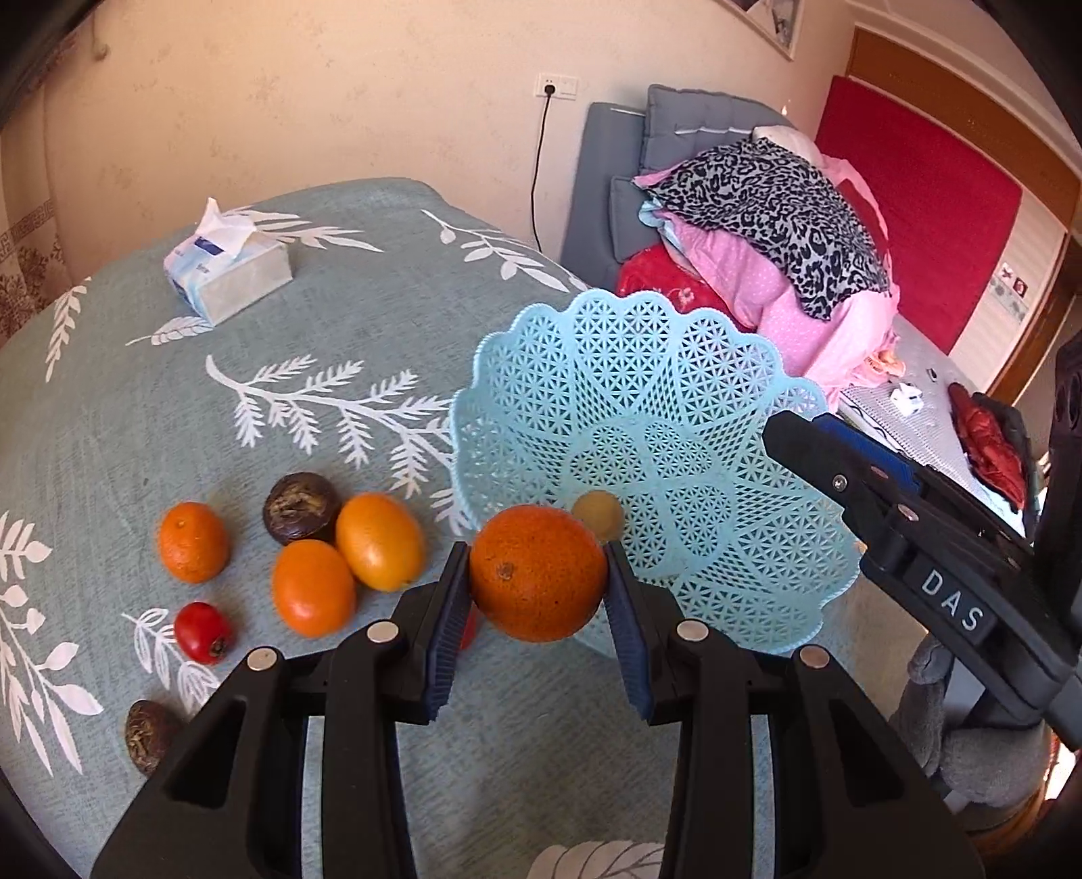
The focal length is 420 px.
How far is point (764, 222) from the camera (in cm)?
96.6
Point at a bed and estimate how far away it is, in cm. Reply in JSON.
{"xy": [765, 224], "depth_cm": 96.5}
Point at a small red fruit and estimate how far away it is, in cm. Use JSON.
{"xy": [201, 631], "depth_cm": 12.0}
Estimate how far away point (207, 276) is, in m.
0.231
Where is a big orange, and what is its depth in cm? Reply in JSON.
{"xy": [538, 572], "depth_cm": 10.0}
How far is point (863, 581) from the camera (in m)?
0.191
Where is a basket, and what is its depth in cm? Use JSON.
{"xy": [643, 379], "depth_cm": 25.9}
